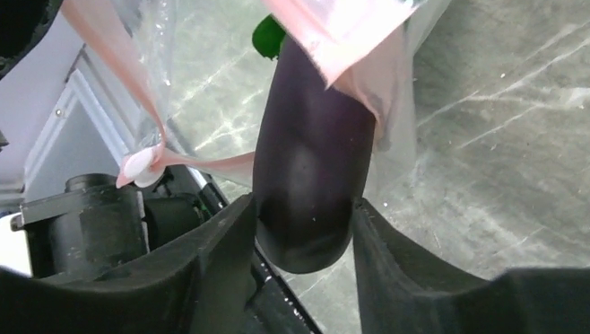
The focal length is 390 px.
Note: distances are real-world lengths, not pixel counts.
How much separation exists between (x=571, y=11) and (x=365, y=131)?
197mm

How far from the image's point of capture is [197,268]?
0.082 metres

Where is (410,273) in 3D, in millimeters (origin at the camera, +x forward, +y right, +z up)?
(76, 23, -21)

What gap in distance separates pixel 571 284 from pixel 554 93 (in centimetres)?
26.4

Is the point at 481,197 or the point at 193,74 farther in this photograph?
the point at 193,74

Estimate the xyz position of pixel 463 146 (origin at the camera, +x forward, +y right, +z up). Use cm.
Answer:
(27.3, 12.1, 1.4)

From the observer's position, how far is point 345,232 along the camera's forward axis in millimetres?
145

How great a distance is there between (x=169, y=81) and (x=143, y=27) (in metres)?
0.091

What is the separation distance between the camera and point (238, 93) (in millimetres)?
385

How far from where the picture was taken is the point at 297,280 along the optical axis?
1.138 feet

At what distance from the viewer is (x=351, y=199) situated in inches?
5.71

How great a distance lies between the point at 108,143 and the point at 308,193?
1.380 ft

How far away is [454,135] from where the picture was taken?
27.6 cm

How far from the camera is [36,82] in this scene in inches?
20.49

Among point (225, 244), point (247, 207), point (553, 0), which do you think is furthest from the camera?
point (553, 0)

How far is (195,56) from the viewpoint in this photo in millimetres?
417

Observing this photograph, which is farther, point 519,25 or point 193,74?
point 193,74

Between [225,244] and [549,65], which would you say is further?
[549,65]

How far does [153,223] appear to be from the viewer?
1.129 ft

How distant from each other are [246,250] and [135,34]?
433 millimetres

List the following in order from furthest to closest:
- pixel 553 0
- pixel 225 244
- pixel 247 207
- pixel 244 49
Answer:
pixel 244 49, pixel 553 0, pixel 247 207, pixel 225 244

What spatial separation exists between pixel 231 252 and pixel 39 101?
563 mm

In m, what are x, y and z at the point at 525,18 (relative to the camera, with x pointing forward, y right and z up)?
(0.252, 0.157, 0.101)
